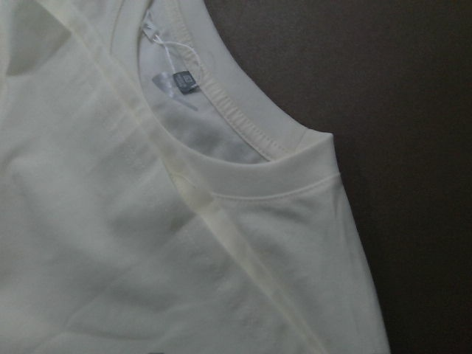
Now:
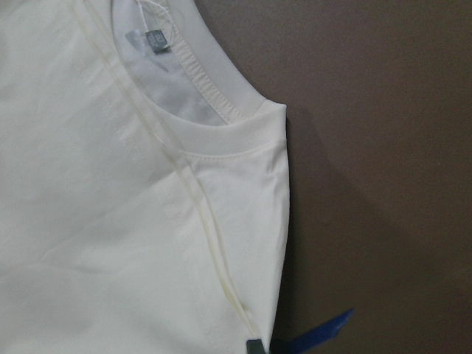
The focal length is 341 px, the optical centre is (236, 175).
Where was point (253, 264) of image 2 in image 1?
out of view
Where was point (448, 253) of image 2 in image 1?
out of view
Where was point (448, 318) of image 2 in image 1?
out of view
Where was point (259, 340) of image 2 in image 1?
out of view
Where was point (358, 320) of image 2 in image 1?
out of view
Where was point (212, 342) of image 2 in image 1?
out of view
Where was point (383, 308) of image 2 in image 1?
out of view
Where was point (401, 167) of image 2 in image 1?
out of view
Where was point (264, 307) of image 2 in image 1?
out of view
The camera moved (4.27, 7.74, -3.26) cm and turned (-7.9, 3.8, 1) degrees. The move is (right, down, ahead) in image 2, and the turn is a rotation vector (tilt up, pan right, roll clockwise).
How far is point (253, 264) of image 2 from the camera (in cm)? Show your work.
Match in image 1: out of view, so can't triangulate
Estimated depth ≈ 19.2 cm
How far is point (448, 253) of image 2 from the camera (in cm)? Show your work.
Match in image 1: out of view, so can't triangulate
Estimated depth ≈ 20.4 cm
